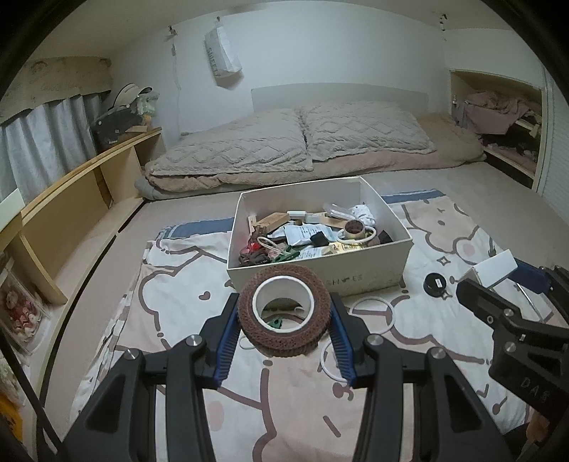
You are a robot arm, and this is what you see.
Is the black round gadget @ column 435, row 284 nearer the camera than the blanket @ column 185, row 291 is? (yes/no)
Yes
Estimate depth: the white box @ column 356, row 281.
About 351 mm
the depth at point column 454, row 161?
About 822 mm
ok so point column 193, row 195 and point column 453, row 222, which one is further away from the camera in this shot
Point column 193, row 195
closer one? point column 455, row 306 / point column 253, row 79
Point column 455, row 306
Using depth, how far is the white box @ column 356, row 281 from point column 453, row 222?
About 404 mm
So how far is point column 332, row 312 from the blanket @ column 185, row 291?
About 404 mm
